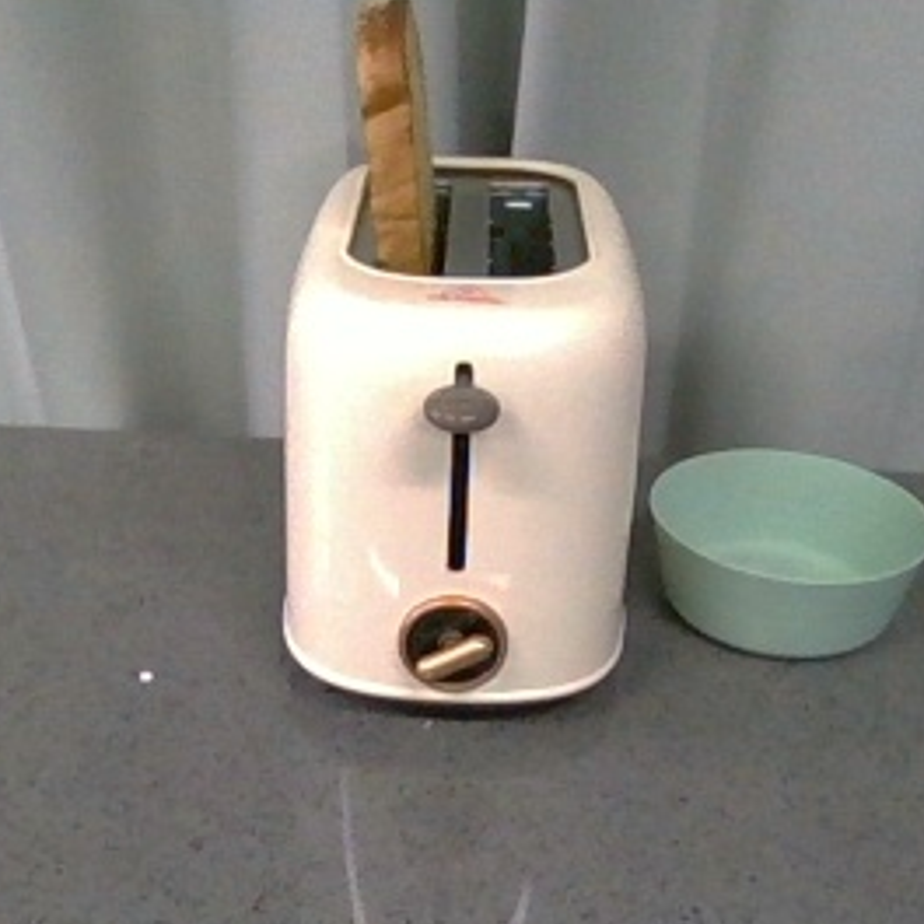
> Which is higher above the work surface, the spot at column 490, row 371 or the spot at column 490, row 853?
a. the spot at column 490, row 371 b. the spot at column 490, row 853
a
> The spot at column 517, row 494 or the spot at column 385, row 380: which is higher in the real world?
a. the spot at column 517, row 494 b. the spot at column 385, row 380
b
